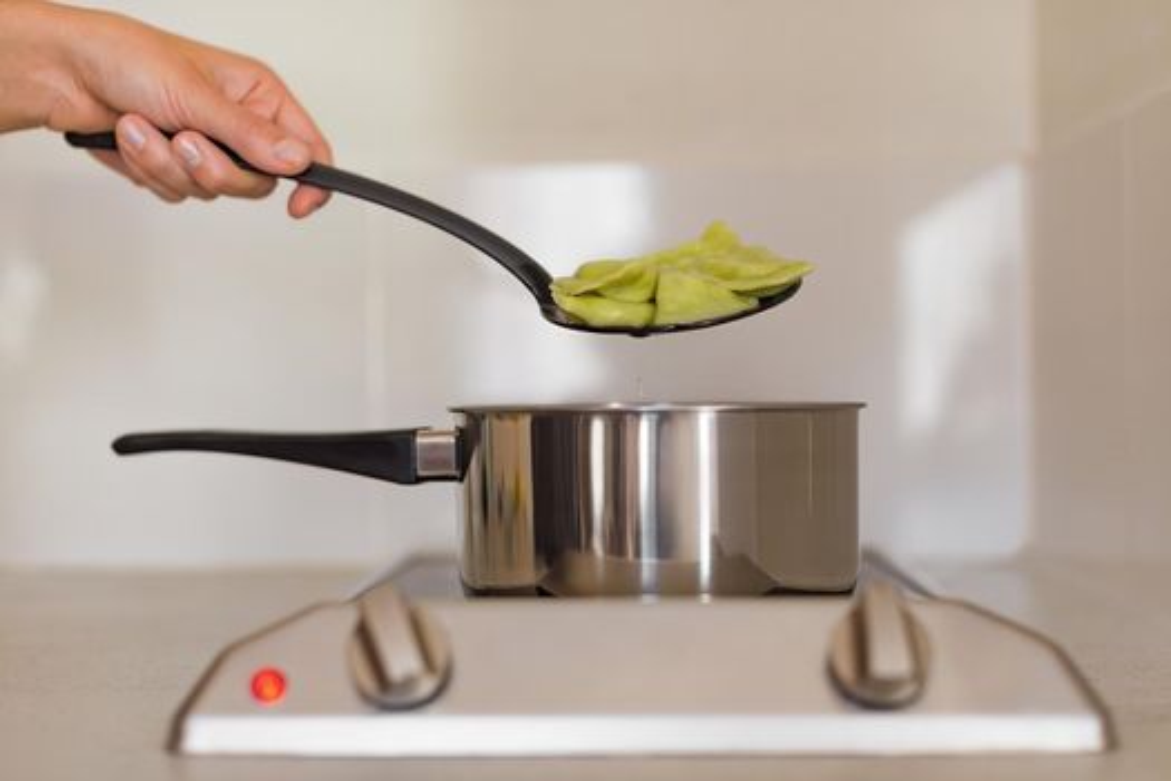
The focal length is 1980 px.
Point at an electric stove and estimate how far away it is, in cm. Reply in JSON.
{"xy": [641, 675], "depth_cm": 66.5}
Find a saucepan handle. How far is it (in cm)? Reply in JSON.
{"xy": [324, 451], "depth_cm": 80.4}
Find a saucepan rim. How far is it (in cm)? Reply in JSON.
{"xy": [668, 407], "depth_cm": 75.4}
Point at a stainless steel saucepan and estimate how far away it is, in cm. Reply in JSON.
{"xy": [616, 492], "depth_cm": 75.9}
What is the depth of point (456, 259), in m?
1.132
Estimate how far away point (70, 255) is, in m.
1.149
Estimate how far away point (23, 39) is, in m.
0.936
